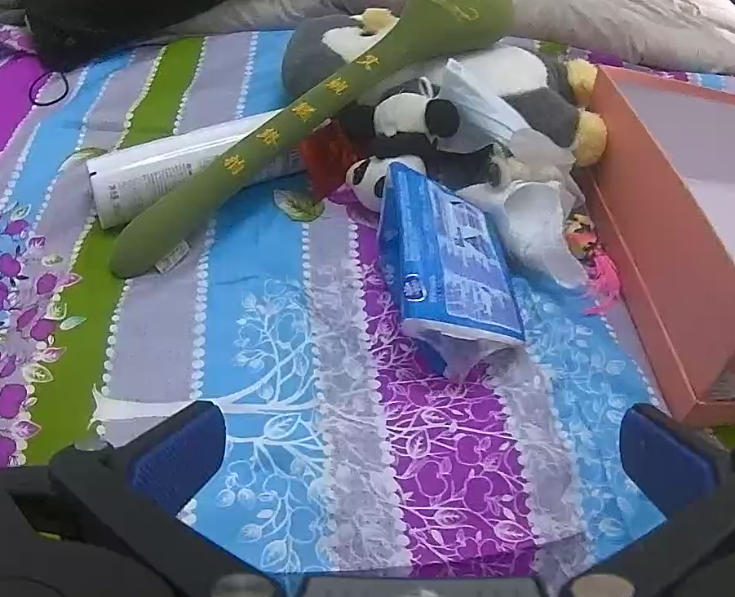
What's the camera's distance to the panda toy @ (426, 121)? The distance between the lens and the panda toy @ (426, 121) is 48.7 cm.
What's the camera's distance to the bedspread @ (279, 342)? The distance between the lens and the bedspread @ (279, 342) is 40.6 cm.
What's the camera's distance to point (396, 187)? The distance between the lens and point (396, 187) is 42.8 cm.
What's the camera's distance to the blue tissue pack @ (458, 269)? The distance between the lens and the blue tissue pack @ (458, 269) is 40.4 cm.
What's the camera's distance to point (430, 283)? The distance between the lens and point (430, 283) is 38.4 cm.
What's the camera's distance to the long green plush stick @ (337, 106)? The distance between the lens and the long green plush stick @ (337, 106) is 49.0 cm.
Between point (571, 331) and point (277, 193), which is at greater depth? Measured from the camera, the farther of point (571, 331) and point (277, 193) is point (277, 193).
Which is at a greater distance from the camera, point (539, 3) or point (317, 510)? Between point (539, 3) and point (317, 510), the one lying at greater depth is point (539, 3).
